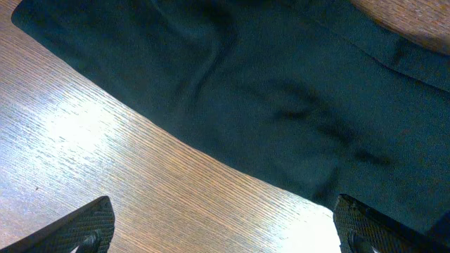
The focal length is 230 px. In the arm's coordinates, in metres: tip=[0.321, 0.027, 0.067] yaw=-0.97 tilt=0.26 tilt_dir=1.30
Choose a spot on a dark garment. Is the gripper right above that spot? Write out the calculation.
Dark garment: pixel (290, 88)
Spot straight below the gripper: (241, 146)
Gap right in the picture ≈ 0.031 m
Gap up in the picture ≈ 0.045 m
Picture right, in the arm's axes = (cos(yaw), sin(yaw)) = (cos(-0.97), sin(-0.97)) = (0.565, -0.825)
Picture up, in the arm's axes = (-sin(yaw), cos(yaw)) = (0.825, 0.565)
Move = gap right × picture right + gap up × picture up = 0.031 × (0.565, -0.825) + 0.045 × (0.825, 0.565) = (0.055, 0.000) m
Goal = tip + move = (0.321, 0.027) + (0.055, 0.000) = (0.376, 0.027) m
Length of the move = √(0.055² + 0.000²) = 0.055 m
Lined up (within 0.02 m)? 0.055 ≥ 0.02, so no
